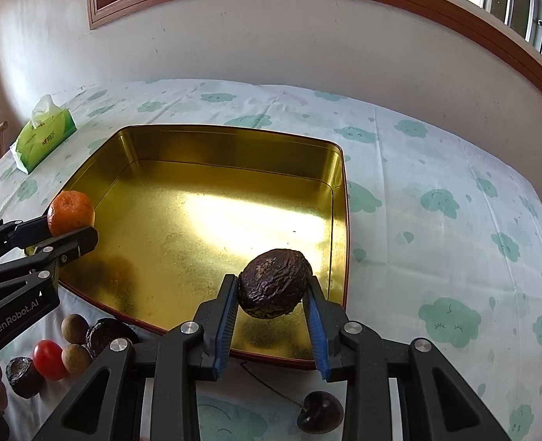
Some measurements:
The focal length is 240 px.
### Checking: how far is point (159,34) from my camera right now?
47.6 centimetres

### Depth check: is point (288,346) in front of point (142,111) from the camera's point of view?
yep

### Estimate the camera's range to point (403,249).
18.8 centimetres

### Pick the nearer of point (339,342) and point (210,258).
point (339,342)

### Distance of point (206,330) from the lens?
7.6 centimetres

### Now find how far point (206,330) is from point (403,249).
18.0 centimetres

